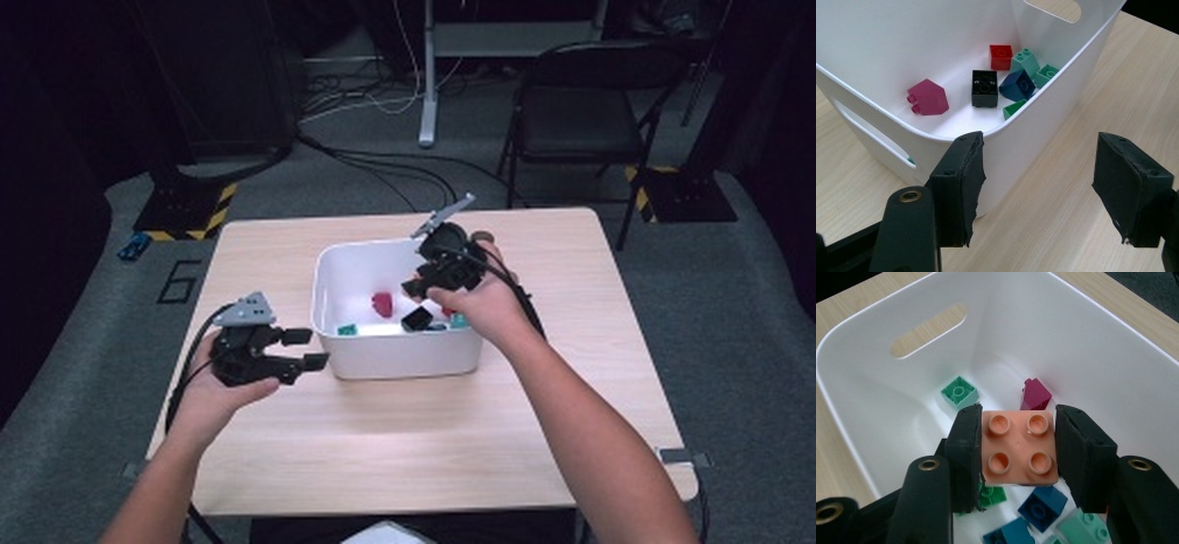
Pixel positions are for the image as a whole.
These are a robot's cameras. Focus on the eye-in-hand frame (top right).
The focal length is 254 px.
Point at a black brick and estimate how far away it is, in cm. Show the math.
Location: (984, 88)
Edge pixels: (971, 89), (997, 89)
Apparent size = 997 - 971 = 26 px
Actual size ≈ 3.2 cm
Depth = focal length · actual size / apparent size = 254 · 3.2 / 26 = 31.3 cm
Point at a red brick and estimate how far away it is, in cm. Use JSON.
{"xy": [1000, 56], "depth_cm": 35.4}
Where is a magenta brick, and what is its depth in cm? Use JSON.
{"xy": [928, 98], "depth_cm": 28.9}
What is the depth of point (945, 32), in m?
0.308
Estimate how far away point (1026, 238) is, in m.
0.241
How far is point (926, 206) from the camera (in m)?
0.063
